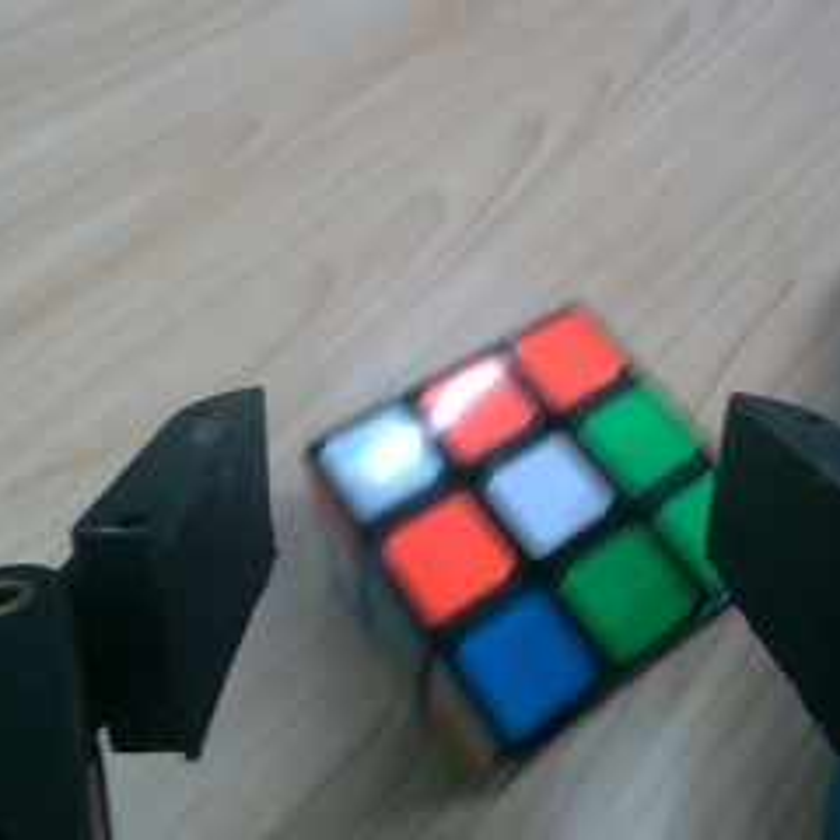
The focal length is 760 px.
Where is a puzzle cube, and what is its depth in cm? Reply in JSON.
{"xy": [512, 484], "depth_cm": 13.0}
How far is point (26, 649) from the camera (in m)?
0.062
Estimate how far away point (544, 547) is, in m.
0.124
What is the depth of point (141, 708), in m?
0.076
